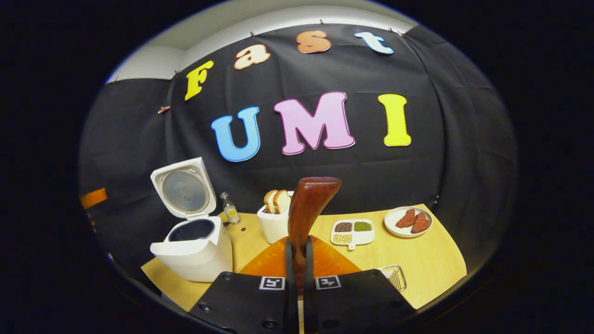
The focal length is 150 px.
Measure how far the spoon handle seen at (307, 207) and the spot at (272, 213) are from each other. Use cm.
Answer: About 41.7 centimeters apart.
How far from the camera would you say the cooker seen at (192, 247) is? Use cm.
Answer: 23.9 centimeters from the camera.
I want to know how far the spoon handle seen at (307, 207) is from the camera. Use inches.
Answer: Estimated at 3.8 inches.
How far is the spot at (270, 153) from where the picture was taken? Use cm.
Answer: It's about 73.5 centimeters away.
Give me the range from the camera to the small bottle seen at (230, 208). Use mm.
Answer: Close to 647 millimeters.
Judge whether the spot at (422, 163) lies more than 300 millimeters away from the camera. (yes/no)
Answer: Yes.
